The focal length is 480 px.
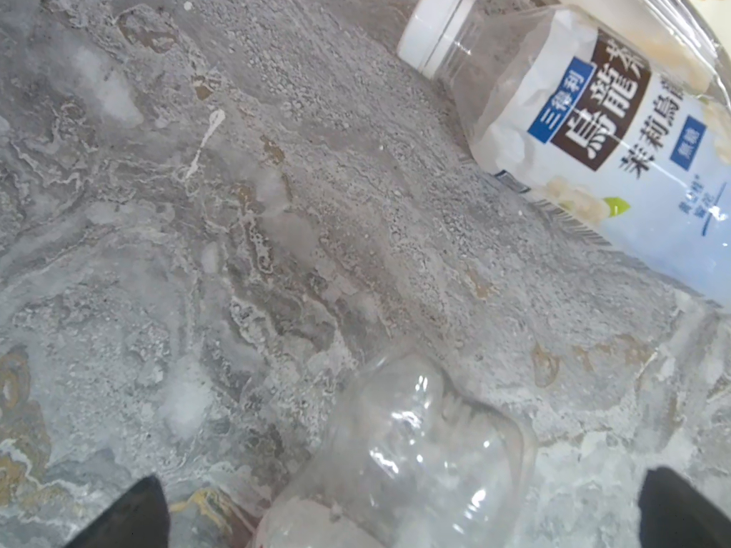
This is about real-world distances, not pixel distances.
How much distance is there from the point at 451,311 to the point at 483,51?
3.74 inches

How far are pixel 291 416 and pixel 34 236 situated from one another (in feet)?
0.354

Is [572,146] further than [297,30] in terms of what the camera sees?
No

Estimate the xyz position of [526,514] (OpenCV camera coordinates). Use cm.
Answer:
(6.6, 9.0, 19.8)

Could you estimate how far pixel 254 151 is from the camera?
18.9 centimetres

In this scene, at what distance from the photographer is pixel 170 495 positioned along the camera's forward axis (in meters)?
0.181

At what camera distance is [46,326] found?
0.177 meters

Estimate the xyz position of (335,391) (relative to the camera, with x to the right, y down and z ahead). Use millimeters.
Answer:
(-11, 41, 189)

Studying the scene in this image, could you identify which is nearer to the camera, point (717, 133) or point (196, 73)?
point (717, 133)

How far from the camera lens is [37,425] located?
17.6 centimetres

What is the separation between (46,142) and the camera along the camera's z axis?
0.586 feet

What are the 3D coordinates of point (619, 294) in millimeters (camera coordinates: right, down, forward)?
(114, 8, 208)

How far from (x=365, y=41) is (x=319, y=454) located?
0.154 meters

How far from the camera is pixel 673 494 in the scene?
0.273 feet

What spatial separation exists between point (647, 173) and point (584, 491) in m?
0.127

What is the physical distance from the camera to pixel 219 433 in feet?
0.602

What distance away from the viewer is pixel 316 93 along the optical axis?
19.3cm

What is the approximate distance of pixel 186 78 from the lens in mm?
186

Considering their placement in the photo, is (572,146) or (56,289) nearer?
(572,146)

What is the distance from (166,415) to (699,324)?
0.749 ft

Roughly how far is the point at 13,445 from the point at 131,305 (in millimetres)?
54
